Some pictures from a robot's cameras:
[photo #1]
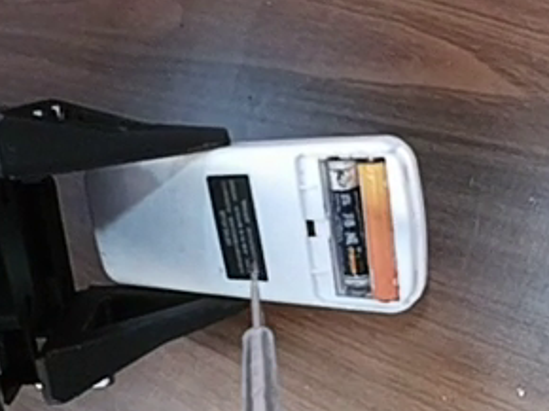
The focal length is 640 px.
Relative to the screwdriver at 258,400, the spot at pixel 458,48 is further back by 16.1 centimetres.
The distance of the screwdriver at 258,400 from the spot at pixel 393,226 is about 9.4 centimetres.
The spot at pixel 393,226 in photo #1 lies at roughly 18.9 centimetres from the camera.
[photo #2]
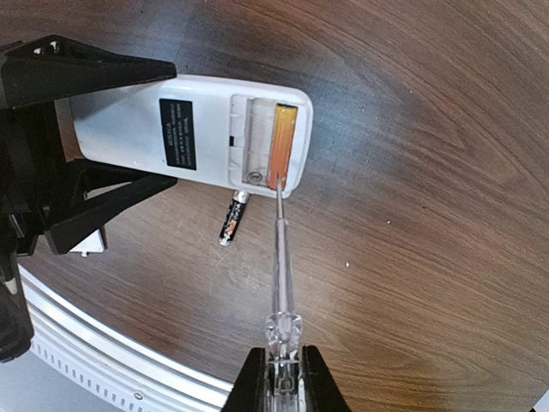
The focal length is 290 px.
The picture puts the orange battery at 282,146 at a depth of 12.8 centimetres.
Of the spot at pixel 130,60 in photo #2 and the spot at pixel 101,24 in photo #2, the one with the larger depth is the spot at pixel 101,24 in photo #2.
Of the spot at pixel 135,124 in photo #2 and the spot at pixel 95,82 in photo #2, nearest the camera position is the spot at pixel 95,82 in photo #2.
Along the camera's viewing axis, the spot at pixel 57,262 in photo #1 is 24.3 centimetres out.
